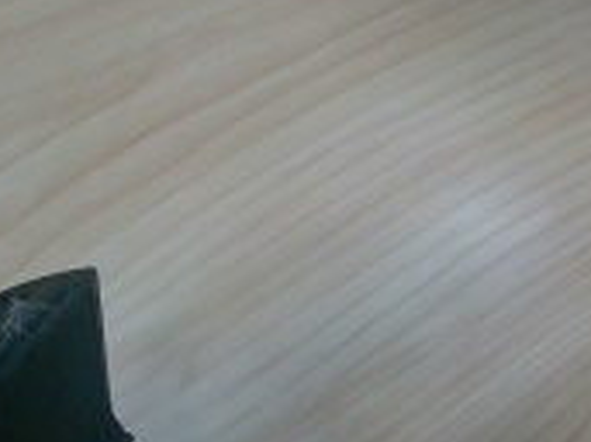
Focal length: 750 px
**Compute the depth of the point at column 212, row 94 in camera coordinates. Roughly is fine.**
18 centimetres

**Can you tell how far the point at column 451, row 315 is from the camera? Roughly is fine.**
14 centimetres

**So how far away from us is the point at column 126, row 381 in this picture? Roughly is fine.**
14 centimetres

**Depth-wise, the point at column 198, row 108 or the point at column 330, row 281: which comes first?**
The point at column 330, row 281

